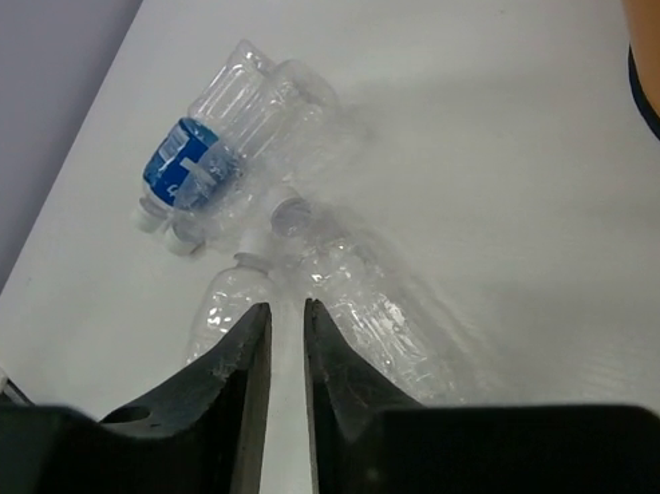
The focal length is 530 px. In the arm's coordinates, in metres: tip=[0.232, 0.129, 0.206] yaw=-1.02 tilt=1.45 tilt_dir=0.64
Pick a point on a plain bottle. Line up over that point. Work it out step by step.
Plain bottle: at (277, 97)
Going straight down, the gripper lands at: (512, 426)
Offset right in the picture ~ -0.098 m
Offset up in the picture ~ 0.238 m
Picture right, in the arm's axes = (cos(yaw), sin(yaw)) = (cos(-1.02), sin(-1.02)) = (0.523, -0.852)
Picture up, in the arm's axes = (-sin(yaw), cos(yaw)) = (0.852, 0.523)
Move = offset right * picture right + offset up * picture up = -0.098 * (0.523, -0.852) + 0.238 * (0.852, 0.523) = (0.152, 0.208) m
Target = tip + move = (0.232, 0.129) + (0.152, 0.208) = (0.384, 0.337) m
Distance to move = sqrt(0.152**2 + 0.208**2) = 0.258 m
Lined up already (within 0.02 m)? 0.258 >= 0.02, so no
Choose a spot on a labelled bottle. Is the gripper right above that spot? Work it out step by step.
Labelled bottle: at (190, 163)
Going straight down, the gripper lands at: (512, 426)
Offset right in the picture ~ -0.223 m
Offset up in the picture ~ 0.254 m
Picture right, in the arm's axes = (cos(yaw), sin(yaw)) = (cos(-1.02), sin(-1.02)) = (0.523, -0.852)
Picture up, in the arm's axes = (-sin(yaw), cos(yaw)) = (0.852, 0.523)
Move = offset right * picture right + offset up * picture up = -0.223 * (0.523, -0.852) + 0.254 * (0.852, 0.523) = (0.100, 0.323) m
Target = tip + move = (0.232, 0.129) + (0.100, 0.323) = (0.332, 0.452) m
Distance to move = sqrt(0.100**2 + 0.323**2) = 0.338 m
Lined up (within 0.02 m)? 0.338 >= 0.02, so no
